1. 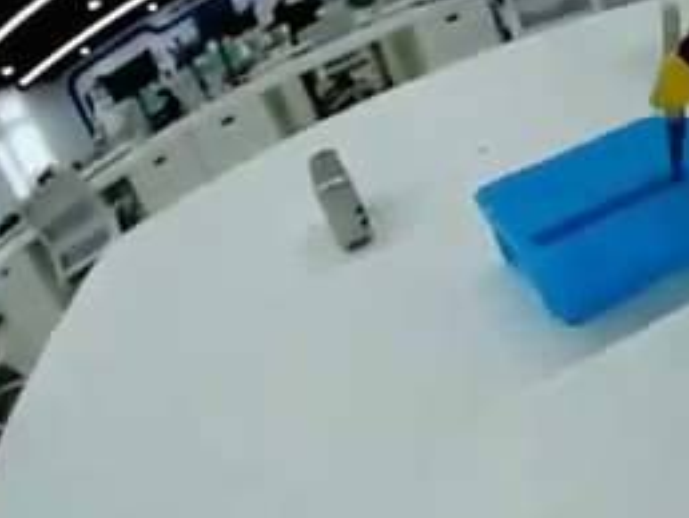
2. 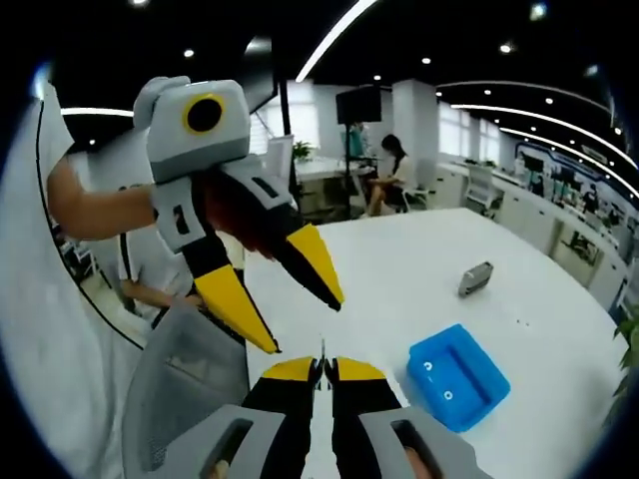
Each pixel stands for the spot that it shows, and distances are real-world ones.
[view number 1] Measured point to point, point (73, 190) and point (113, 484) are 2.65 m apart.
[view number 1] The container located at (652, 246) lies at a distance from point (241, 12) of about 5.53 m.
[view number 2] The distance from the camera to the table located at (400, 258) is 0.60 m.
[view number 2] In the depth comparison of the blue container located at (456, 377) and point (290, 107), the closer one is the blue container located at (456, 377).
